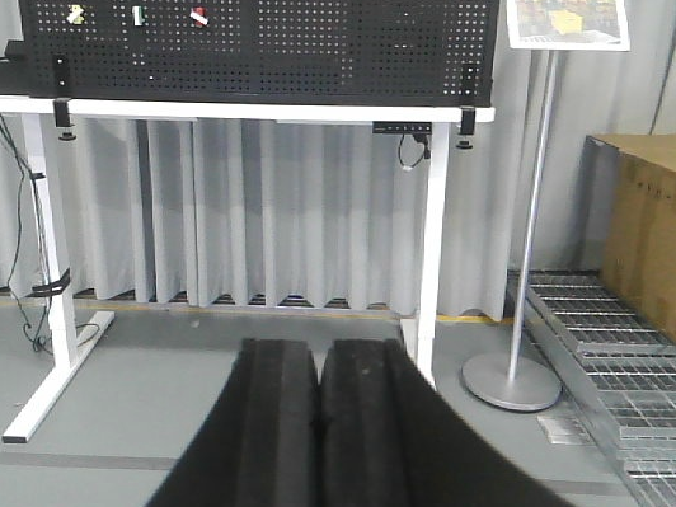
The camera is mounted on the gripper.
Prompt: Need the farther of the spot at (592, 404) and the spot at (291, 287) from the camera.
Response: spot at (291, 287)

Prompt: Is the spot at (460, 323) less than 1 meter from the camera? (yes/no)
Response: No

Prompt: Taking depth into account, what's the distance between the spot at (592, 404) and the spot at (444, 280), in m? Roughly is fine. Leave out the unit.
Response: 0.7

Prompt: Work out how far the spot at (313, 188) is from the camera's viewpoint. Give it in m. Roughly is fine. Leave out the unit.
Response: 2.1

Prompt: Does the gap between the lens and the spot at (88, 162) exceed 1.5 meters? (yes/no)
Response: Yes

